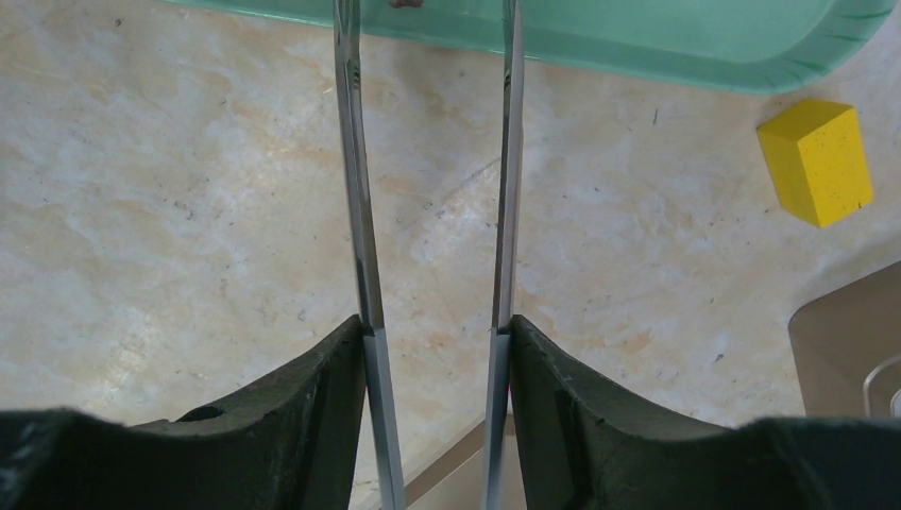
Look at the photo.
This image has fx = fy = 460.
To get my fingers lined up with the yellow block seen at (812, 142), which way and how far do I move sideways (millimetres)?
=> Right: 154 mm
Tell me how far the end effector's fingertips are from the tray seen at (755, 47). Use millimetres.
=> ~175 mm
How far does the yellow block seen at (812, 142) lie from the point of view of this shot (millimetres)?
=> ~189 mm
